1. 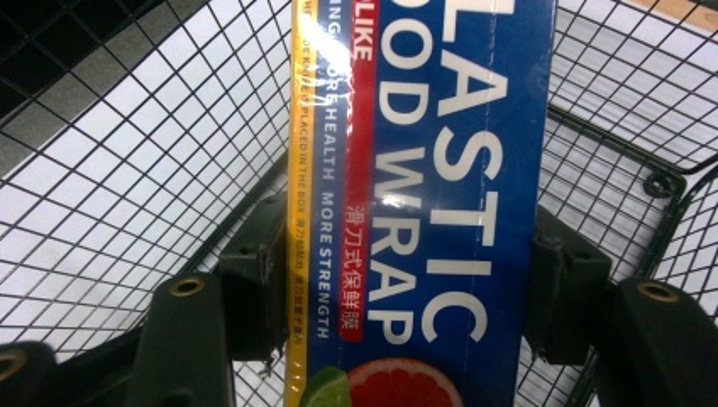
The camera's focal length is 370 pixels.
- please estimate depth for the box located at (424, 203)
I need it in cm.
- approximately 6.6 centimetres
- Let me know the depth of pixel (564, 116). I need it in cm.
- approximately 22.5 centimetres
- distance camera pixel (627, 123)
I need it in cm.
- approximately 22.1 centimetres
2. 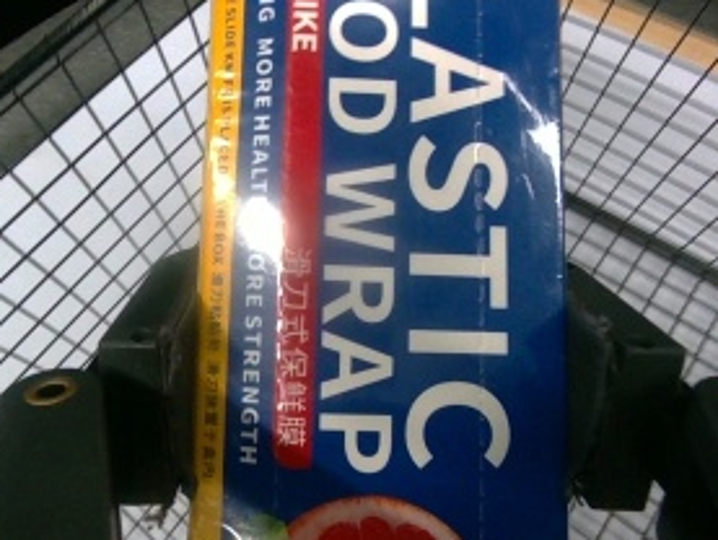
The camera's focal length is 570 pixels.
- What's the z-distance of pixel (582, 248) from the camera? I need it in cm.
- approximately 26.8 centimetres
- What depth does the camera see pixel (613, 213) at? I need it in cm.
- approximately 27.4 centimetres
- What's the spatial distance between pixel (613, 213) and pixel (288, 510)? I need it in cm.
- approximately 24.8 centimetres
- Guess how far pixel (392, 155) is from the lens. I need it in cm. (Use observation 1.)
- approximately 6.5 centimetres
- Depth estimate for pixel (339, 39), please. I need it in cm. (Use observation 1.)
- approximately 6.4 centimetres
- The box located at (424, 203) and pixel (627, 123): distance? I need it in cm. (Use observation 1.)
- approximately 22.2 centimetres
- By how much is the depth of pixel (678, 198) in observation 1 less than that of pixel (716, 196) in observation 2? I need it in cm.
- 7.4 centimetres
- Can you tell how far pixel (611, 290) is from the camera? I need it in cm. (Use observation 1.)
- approximately 6.2 centimetres
